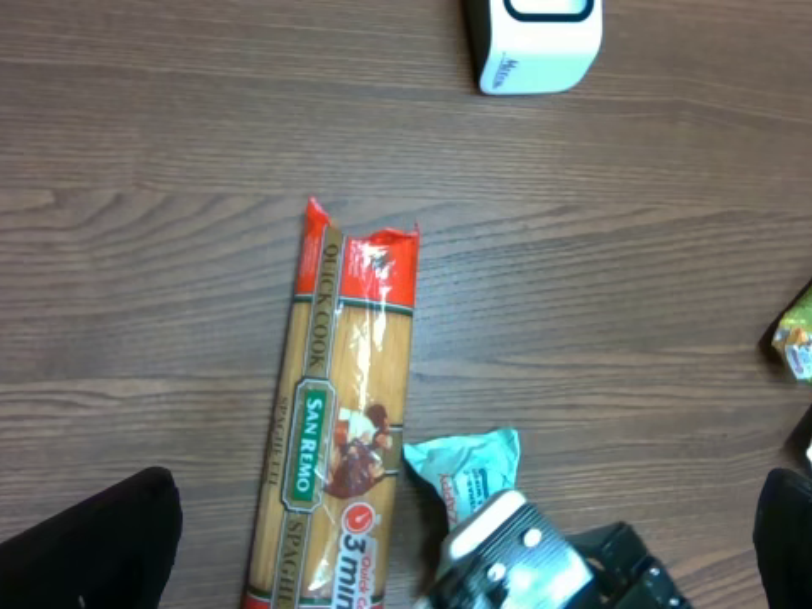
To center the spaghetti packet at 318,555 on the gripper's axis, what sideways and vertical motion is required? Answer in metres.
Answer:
Move 0.08 metres to the left and 0.20 metres down.
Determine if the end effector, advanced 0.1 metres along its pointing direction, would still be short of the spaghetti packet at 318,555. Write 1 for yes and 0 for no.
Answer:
1
